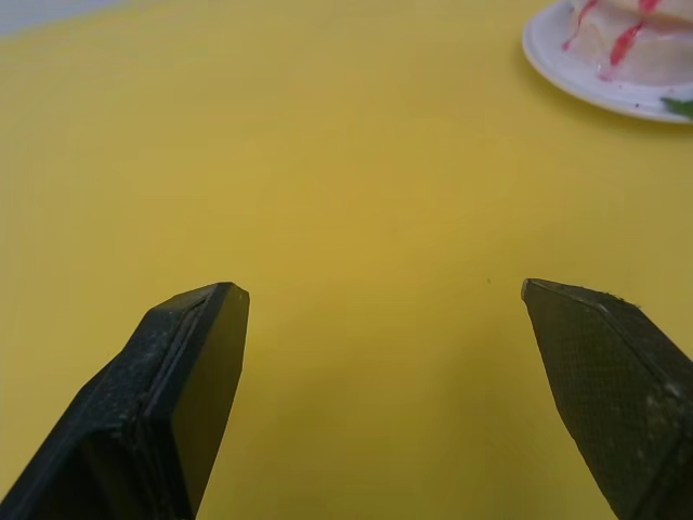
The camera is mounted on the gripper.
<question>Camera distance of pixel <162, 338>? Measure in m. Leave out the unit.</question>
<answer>0.068</answer>
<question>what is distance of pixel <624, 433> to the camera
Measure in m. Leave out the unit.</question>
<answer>0.065</answer>
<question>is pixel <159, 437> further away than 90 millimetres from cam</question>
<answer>No.</answer>
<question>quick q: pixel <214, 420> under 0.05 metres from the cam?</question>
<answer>No.</answer>
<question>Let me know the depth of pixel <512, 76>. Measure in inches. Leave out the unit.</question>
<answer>8.7</answer>
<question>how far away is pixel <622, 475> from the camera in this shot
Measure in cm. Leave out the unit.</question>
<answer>6.5</answer>
